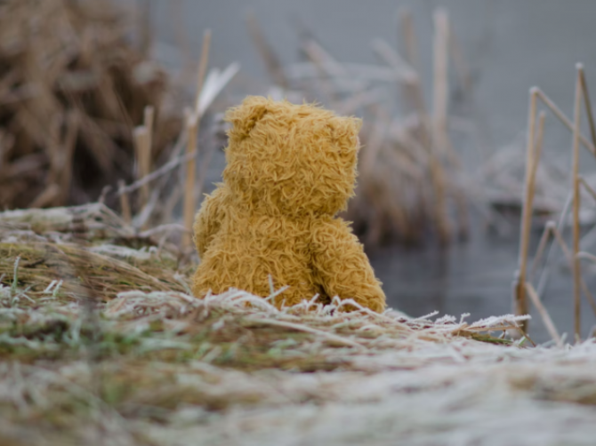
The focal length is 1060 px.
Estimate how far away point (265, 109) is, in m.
1.005
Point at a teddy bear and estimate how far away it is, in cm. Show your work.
Position in the image: (285, 208)
Edges: (281, 101), (288, 304)
Size in the image = √((288 - 281)² + (304 - 101)²) = 203 px
Real size ≈ 19.2 cm
Depth = focal length × real size / size in the image = 1060 × 19.2 / 203 = 100.3 cm
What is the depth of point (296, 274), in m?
1.007
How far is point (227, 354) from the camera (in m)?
0.807
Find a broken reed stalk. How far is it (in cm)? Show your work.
Position in the image: (576, 205)
Edges: (576, 340), (578, 77)
Size in the image = √((578 - 576)² + (340 - 77)²) = 263 px
Real size ≈ 31.6 cm
Depth = focal length × real size / size in the image = 1060 × 31.6 / 263 = 127.4 cm
